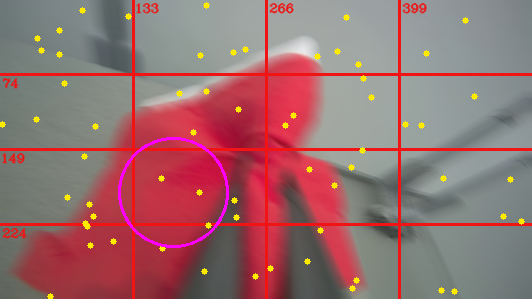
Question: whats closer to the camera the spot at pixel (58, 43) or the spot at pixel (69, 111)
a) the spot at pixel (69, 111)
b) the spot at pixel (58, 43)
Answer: a) the spot at pixel (69, 111)

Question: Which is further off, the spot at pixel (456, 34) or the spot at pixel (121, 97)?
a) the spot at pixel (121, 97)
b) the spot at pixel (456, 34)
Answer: b) the spot at pixel (456, 34)

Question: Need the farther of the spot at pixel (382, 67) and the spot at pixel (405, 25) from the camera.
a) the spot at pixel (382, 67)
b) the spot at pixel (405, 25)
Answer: a) the spot at pixel (382, 67)

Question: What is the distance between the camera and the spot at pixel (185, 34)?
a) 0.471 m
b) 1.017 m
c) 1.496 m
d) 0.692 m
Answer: a) 0.471 m

